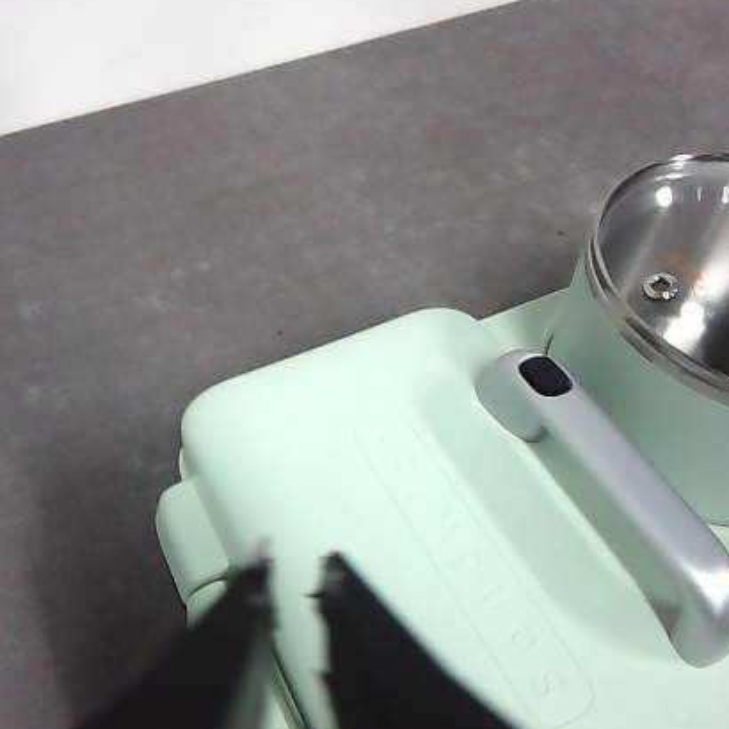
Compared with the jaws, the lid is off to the right.
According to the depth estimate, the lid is 36.5 cm from the camera.
